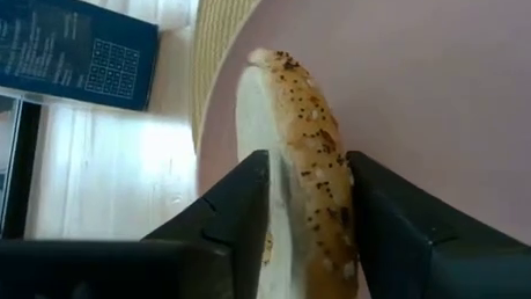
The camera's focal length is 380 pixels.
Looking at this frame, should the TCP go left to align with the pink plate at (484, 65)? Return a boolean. False
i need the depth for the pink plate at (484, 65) Roughly 13.6 cm
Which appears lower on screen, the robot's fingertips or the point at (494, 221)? The point at (494, 221)
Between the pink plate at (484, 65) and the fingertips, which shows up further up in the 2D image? The pink plate at (484, 65)
